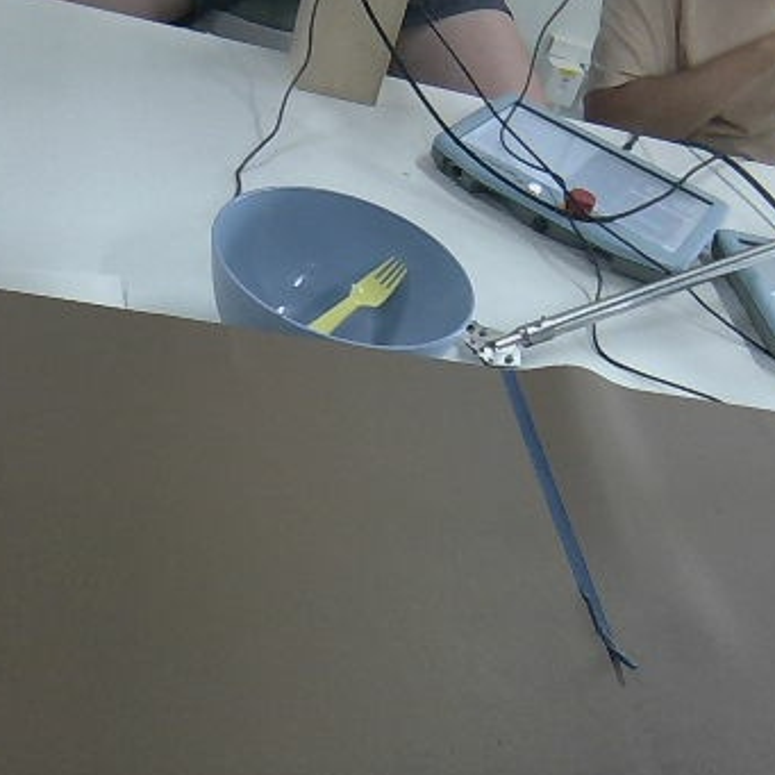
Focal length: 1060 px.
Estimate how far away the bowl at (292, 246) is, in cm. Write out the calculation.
True span ≈ 19.4 cm
Opposite edges: (211, 245), (471, 289)
Apparent span = √((471 − 211)² + (289 − 245)²) = 264 px
Depth = focal length × true span / apparent span = 1060 × 19.4 / 264 = 77.9 cm
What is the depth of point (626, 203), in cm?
112.6
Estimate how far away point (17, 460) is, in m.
0.54
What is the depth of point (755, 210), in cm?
126.0
